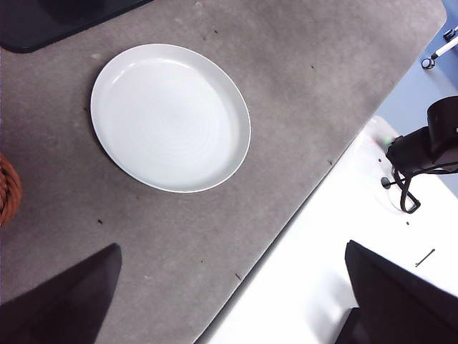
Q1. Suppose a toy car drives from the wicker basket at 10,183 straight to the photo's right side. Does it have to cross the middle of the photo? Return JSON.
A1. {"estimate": "yes"}

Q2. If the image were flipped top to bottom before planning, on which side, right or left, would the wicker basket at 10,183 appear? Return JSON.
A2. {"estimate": "left"}

